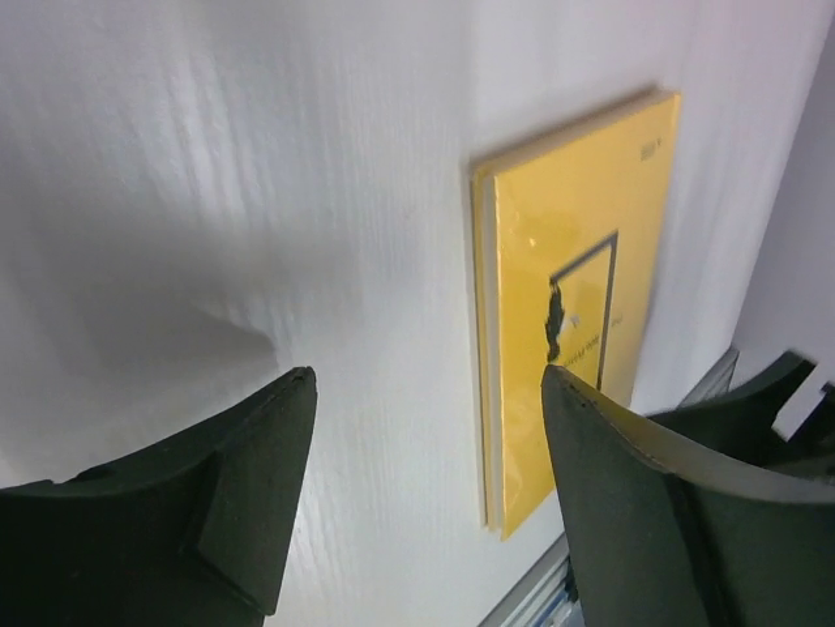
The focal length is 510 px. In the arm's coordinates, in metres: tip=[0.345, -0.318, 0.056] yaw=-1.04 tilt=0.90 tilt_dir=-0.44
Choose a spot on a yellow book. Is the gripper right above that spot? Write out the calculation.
Yellow book: pixel (569, 203)
Spot straight below the gripper: (351, 341)
Error right in the image ≈ 0.106 m
Error up in the image ≈ 0.033 m
Image right, in the arm's axes = (cos(yaw), sin(yaw)) = (cos(-1.04), sin(-1.04)) = (0.506, -0.862)
Image up, in the arm's axes = (-sin(yaw), cos(yaw)) = (0.862, 0.506)
Move = error right * image right + error up * image up = 0.106 * (0.506, -0.862) + 0.033 * (0.862, 0.506) = (0.082, -0.075) m
Target = tip + move = (0.345, -0.318) + (0.082, -0.075) = (0.427, -0.393) m
Length of the move = sqrt(0.082^2 + (-0.075)^2) = 0.111 m
Lined up (within 0.02 m)? 0.111 >= 0.02, so no
